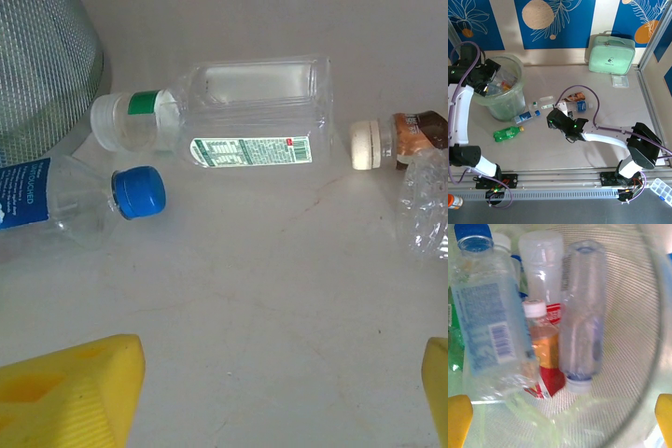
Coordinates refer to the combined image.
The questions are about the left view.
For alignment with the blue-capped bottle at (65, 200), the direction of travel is left.
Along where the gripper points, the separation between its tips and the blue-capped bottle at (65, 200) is 4.7 in.
